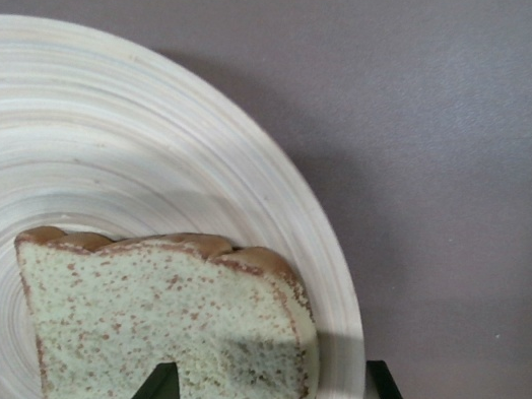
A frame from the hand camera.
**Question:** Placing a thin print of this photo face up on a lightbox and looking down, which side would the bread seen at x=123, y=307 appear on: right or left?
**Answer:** Left

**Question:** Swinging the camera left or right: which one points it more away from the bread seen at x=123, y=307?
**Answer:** Right

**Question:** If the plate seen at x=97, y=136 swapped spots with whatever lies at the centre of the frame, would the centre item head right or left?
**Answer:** Left

